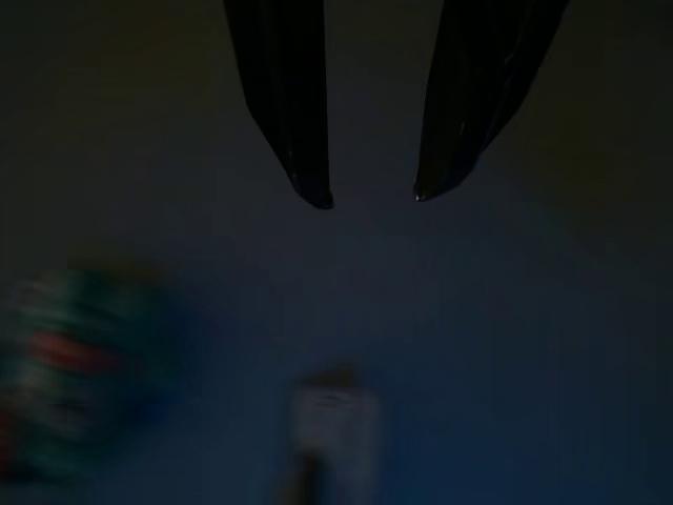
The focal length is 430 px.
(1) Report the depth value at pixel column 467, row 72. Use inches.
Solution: Roughly 2.7 inches from the viewpoint.
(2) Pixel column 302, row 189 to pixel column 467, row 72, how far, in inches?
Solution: It comes to 1.5 inches.
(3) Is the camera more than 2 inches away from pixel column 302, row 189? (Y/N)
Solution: Y
